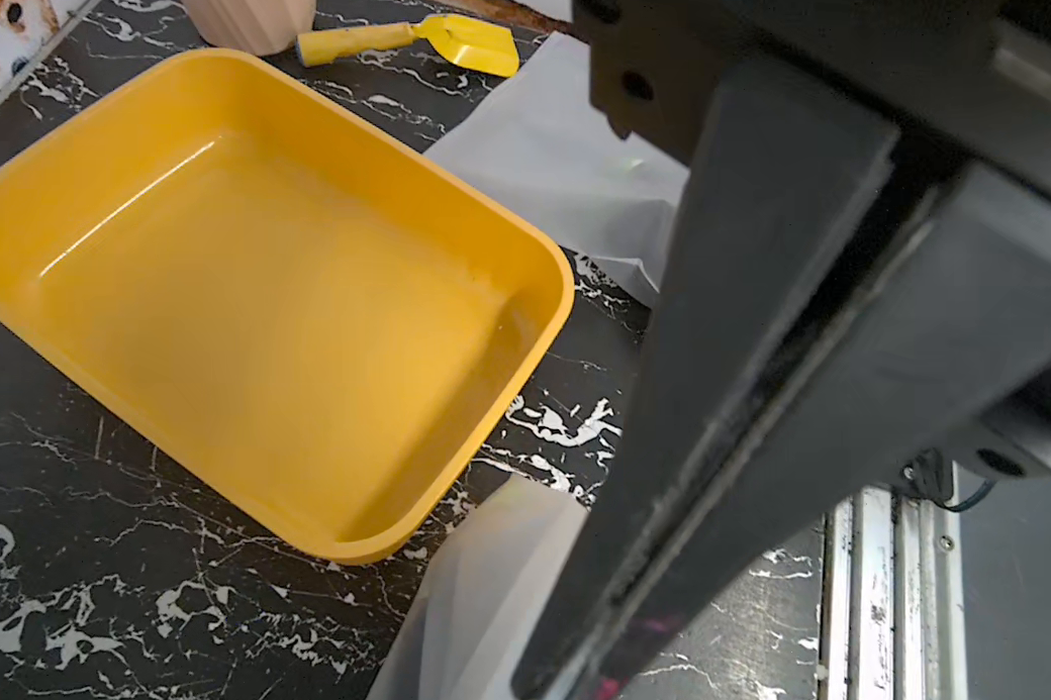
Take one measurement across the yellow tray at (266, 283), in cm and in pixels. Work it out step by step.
Physical size ≈ 34.0 cm
Edge pixels: (61, 125), (481, 439)
Size in pixels = √((481 − 61)² + (439 − 125)²) = 524 px
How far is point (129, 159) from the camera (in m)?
0.492
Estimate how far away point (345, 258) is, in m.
0.510
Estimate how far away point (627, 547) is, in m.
0.091
